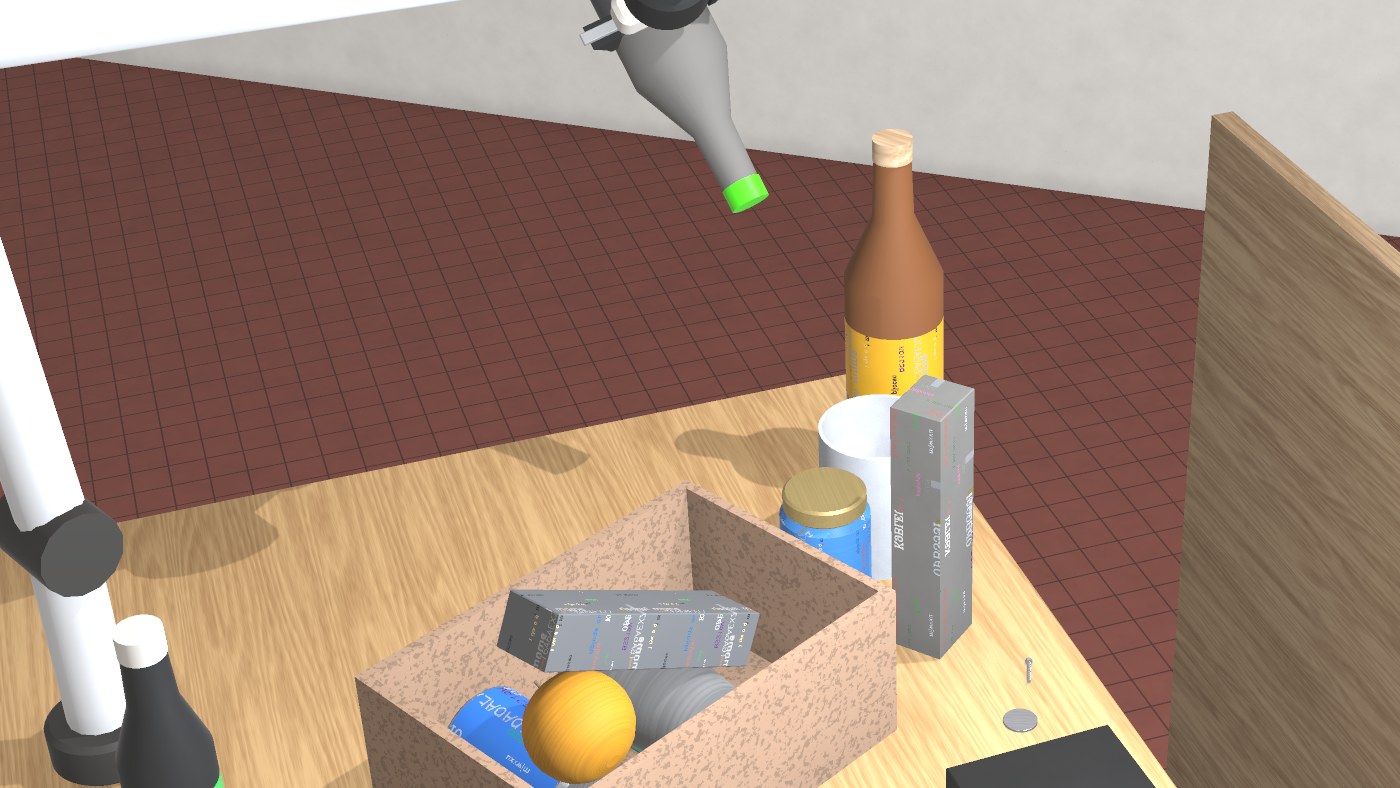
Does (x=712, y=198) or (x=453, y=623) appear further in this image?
(x=712, y=198)

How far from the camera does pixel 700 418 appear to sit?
1991 mm

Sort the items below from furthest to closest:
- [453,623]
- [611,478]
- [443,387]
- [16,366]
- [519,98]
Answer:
[519,98]
[443,387]
[611,478]
[453,623]
[16,366]

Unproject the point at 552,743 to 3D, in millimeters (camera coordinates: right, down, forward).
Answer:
(-91, 215, 1452)

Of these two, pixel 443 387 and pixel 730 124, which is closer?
pixel 730 124

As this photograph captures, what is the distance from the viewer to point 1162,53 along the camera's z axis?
376.0 centimetres

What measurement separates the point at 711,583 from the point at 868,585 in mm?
171

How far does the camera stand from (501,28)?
422.6 centimetres

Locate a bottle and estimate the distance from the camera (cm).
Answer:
(892, 284), 177.1 cm

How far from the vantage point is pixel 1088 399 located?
340.8 cm

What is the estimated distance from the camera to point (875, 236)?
5.811 ft

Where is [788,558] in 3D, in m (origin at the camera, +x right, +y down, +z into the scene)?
(0.061, 0.114, 1.635)

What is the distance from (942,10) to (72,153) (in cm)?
159.8

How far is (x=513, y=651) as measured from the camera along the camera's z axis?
1.469m

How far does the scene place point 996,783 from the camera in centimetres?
154.5

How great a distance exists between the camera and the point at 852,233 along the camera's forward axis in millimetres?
3870

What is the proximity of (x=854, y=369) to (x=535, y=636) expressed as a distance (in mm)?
462

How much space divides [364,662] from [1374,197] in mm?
2457
